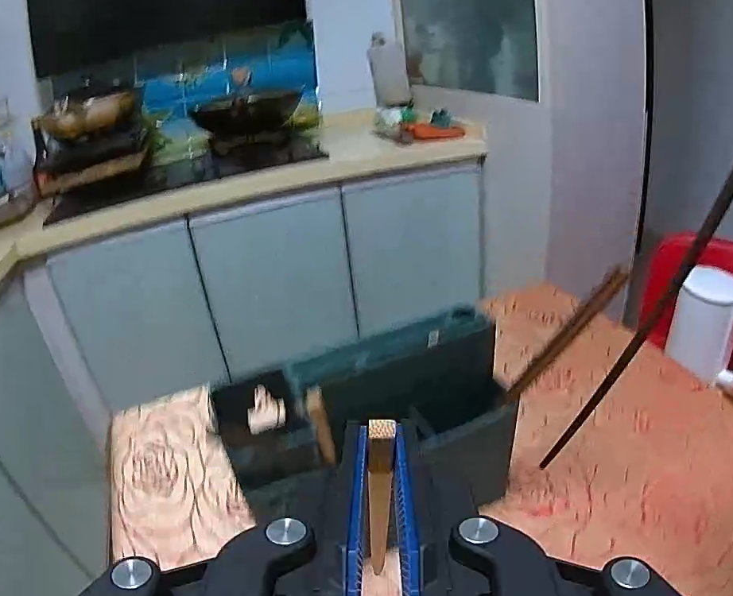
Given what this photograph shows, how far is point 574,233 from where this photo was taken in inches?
42.02

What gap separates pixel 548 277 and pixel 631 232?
287 millimetres

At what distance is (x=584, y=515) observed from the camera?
0.37 m

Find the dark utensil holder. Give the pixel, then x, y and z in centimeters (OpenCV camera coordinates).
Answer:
(414, 403), at (3.5, 7.8, 35.6)

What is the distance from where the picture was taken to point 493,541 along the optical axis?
0.244ft

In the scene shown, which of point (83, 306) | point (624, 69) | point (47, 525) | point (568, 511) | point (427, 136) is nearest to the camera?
point (568, 511)

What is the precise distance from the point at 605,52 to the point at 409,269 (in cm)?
74.3

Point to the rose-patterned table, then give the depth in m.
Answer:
(692, 506), 0.345 m

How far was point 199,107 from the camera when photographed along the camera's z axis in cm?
114.5

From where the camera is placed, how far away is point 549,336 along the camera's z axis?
606 mm

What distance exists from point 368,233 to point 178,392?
2.144 ft

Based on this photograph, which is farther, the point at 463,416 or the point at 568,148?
the point at 568,148

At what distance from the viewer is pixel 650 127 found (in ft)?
6.73

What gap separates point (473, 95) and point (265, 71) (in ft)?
2.27

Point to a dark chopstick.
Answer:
(653, 323)

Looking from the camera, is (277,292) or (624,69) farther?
(277,292)

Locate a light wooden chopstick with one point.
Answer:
(378, 490)

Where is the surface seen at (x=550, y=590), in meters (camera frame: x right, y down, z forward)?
(0.028, 0.045, 0.062)

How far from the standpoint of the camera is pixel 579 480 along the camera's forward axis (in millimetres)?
401

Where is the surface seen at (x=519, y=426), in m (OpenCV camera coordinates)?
(0.157, 0.131, 0.475)

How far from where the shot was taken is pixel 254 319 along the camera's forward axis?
47.91 inches
